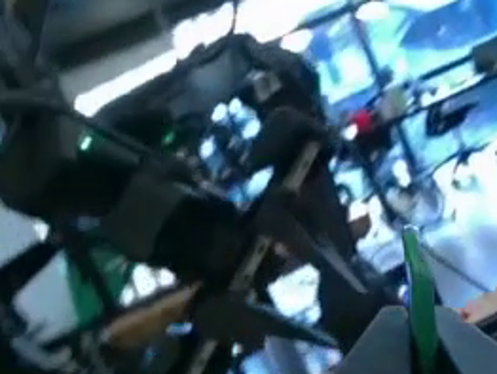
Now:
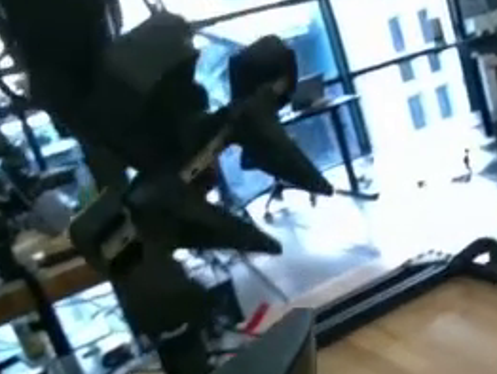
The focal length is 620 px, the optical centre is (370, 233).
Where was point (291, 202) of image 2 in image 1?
[476, 167]
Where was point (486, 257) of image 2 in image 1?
out of view
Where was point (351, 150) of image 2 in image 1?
out of view
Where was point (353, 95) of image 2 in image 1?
out of view
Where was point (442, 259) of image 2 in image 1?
out of view
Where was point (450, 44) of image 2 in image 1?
out of view
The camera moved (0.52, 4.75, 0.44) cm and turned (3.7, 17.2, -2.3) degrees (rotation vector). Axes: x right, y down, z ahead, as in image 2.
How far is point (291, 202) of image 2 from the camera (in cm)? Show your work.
Match in image 1: (476, 167)
Lens distortion: small
Without the rotation = (476, 167) rotated by (-3.7, -17.2, 2.3) degrees = (290, 208)
Parallax in y = 208 - 202 = 6 px, too small to triangulate
Depth by eye ≈ 483.8 cm
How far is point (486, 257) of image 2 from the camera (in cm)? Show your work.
Match in image 1: out of view, so can't triangulate
Depth by eye ≈ 81.7 cm
